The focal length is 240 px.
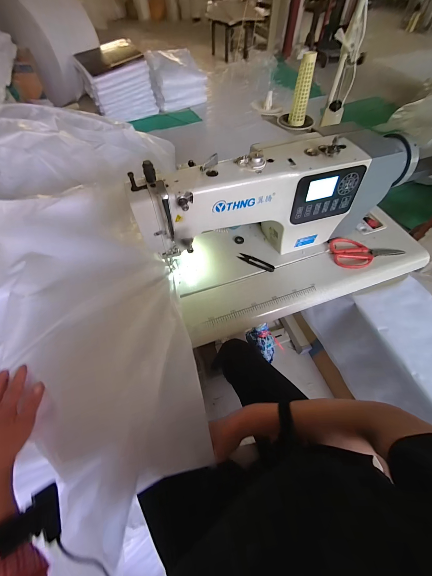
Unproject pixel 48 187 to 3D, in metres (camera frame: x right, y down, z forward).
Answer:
(-0.582, -0.348, 0.818)

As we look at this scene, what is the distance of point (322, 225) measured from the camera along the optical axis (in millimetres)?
575

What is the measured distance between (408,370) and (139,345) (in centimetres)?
74.8

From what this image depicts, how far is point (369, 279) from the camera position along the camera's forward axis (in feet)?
1.900

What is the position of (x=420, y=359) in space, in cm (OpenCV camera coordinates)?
(59.0, 20.7, 68.0)

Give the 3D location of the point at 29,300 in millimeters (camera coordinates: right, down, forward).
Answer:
(-387, 26, 489)

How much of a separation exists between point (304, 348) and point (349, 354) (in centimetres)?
32.0

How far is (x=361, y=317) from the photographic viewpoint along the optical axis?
0.796 m

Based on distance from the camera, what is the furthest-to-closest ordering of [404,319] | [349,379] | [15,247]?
1. [349,379]
2. [404,319]
3. [15,247]

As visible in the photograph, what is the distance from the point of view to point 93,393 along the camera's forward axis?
0.407 m

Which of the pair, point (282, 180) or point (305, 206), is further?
point (305, 206)

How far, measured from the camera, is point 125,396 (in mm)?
405

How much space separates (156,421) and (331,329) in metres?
0.794

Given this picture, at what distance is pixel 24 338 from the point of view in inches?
18.66

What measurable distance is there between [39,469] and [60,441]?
0.159m

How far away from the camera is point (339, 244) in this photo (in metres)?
0.623

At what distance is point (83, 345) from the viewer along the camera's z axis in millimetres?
442

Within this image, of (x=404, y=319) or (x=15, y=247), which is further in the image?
(x=404, y=319)

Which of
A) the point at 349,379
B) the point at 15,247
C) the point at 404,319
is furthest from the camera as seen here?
the point at 349,379

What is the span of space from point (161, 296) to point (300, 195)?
35.2 centimetres

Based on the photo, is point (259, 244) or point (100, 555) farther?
point (259, 244)

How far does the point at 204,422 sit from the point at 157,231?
1.144 ft

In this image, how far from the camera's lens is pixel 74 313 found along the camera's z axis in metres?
0.473
